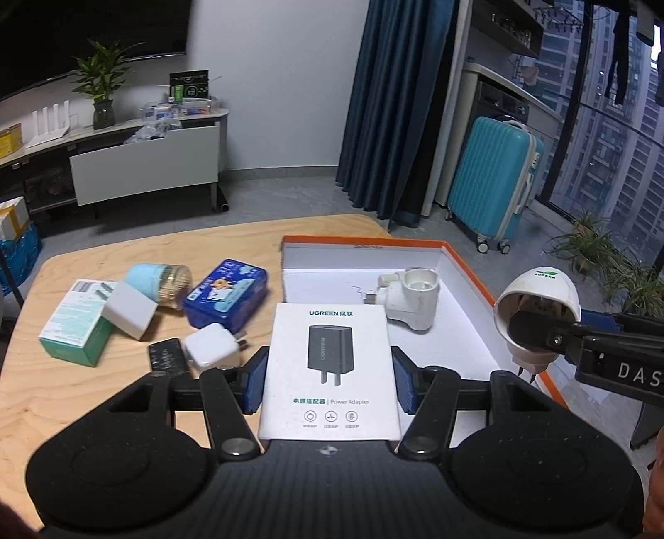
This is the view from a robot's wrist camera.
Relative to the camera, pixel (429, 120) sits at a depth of 43.1 inches.
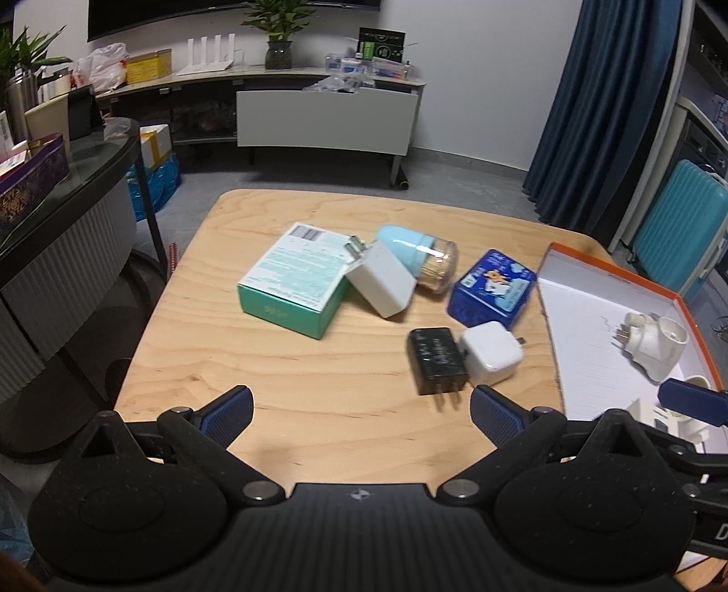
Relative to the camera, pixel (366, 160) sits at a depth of 56.8 inches.
